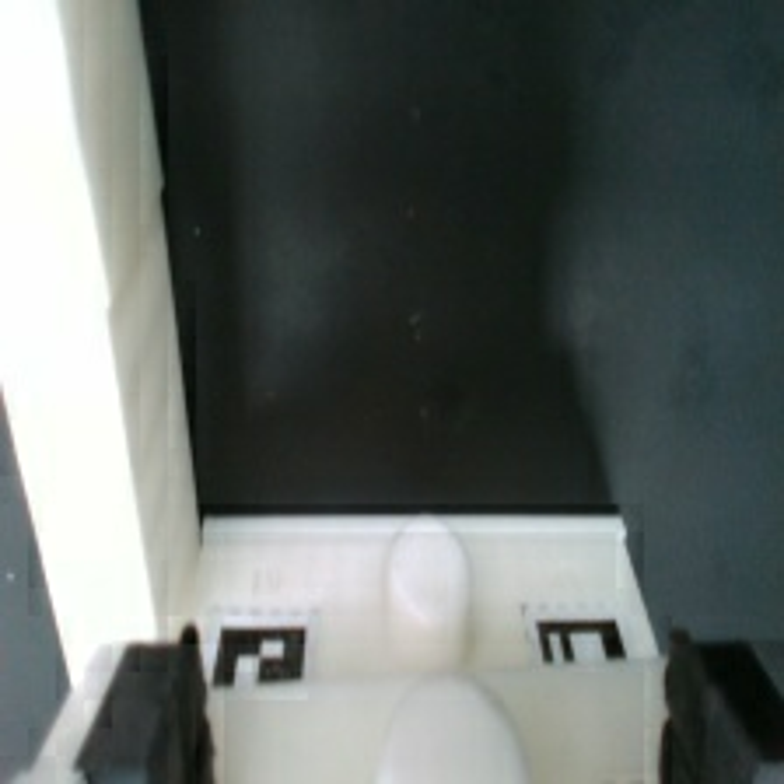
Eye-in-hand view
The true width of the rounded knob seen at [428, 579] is 1.6 cm.
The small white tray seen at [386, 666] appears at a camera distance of 11.1 cm.
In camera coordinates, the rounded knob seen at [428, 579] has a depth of 11.0 cm.
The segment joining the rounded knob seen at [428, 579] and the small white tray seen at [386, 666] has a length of 1.3 cm.
